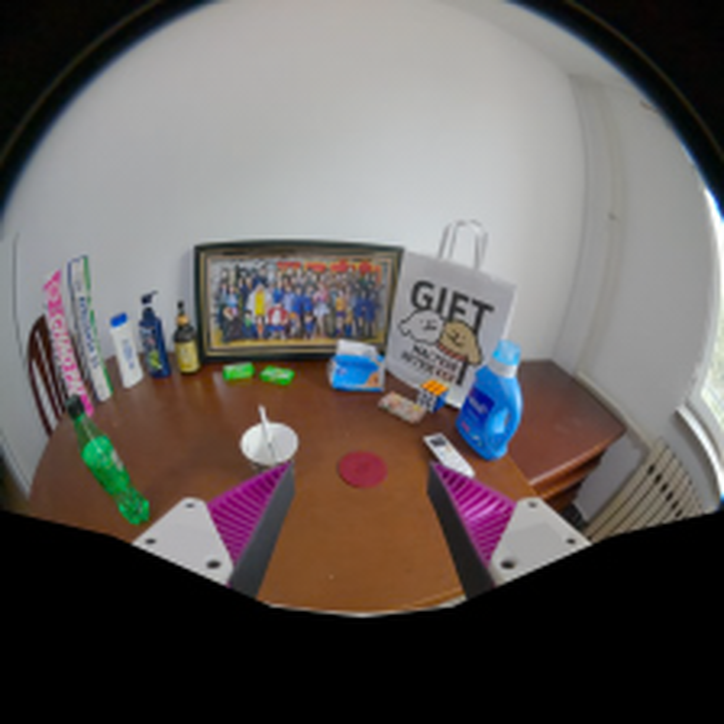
Question: Estimate depth: the blue jug-like bottle at (492, 402). (in m) Reply in plain English.
Answer: 0.525 metres or so.

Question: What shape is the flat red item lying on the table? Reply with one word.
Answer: Round

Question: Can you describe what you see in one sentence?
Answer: I see a brown wooden table against a white wall, with bottles, a framed group photo, a gift bag and other household items on it, and my two gripper fingers in the foreground.

Question: Is the small red round coaster at (360, 470) more remote from the camera than the white gift bag at (447, 318)?
Answer: No.

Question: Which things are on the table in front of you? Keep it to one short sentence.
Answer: There are several bottles, a framed photo, a gift bag, a bowl or cup with a utensil, a red coaster, a colorful puzzle cube, a white remote and some small packages.

Question: In three-dimensional space, how far apart are the white gift bag at (447, 318) and the small red round coaster at (360, 470) in m? Reply in plain English.
Answer: I get 0.403 metres.

